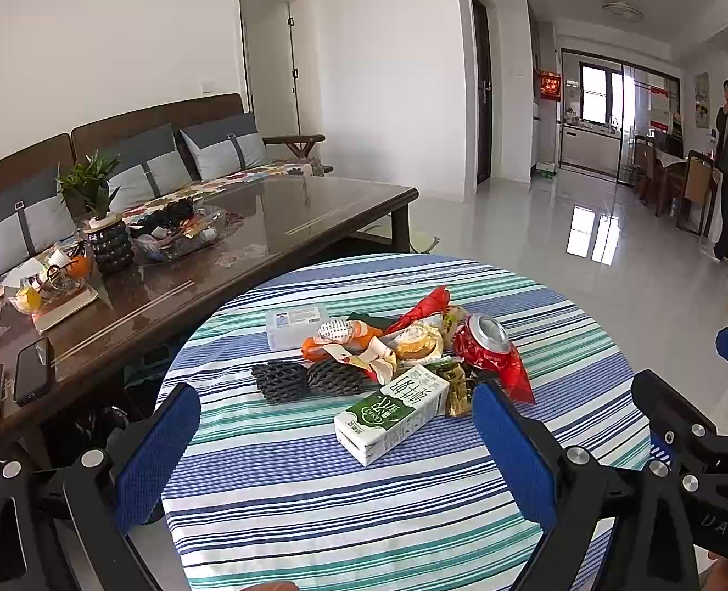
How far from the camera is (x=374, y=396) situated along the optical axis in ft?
1.098

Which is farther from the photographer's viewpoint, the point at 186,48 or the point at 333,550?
the point at 186,48

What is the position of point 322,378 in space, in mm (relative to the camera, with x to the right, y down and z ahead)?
(-46, 93, 367)

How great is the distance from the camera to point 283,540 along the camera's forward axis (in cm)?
23.0

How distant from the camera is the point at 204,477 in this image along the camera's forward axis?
27.8 centimetres

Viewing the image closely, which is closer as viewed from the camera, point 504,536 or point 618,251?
point 504,536

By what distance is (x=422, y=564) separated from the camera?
21.0 centimetres

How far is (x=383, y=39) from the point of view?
2.229 meters

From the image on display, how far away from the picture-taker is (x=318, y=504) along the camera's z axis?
0.867 ft

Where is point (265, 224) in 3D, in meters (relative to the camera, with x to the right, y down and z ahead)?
(-0.255, -0.185, 0.839)

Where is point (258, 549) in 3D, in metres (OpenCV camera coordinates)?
(-0.086, 0.220, 0.220)

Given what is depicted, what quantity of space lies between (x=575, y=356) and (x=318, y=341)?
368 millimetres

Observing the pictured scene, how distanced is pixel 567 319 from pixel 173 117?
2.362 metres

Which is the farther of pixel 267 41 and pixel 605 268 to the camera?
pixel 267 41

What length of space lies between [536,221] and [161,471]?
274.0 cm

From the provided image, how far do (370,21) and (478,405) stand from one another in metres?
3.161

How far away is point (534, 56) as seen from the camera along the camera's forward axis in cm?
304.3

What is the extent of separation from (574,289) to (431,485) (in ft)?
5.234

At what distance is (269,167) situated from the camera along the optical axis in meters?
2.040

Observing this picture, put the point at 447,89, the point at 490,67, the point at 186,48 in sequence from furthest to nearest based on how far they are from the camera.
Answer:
1. the point at 490,67
2. the point at 447,89
3. the point at 186,48

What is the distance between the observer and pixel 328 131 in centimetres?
297.5

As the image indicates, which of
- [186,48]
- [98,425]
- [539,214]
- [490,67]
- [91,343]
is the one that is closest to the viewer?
[91,343]

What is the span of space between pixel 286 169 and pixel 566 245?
189.1cm
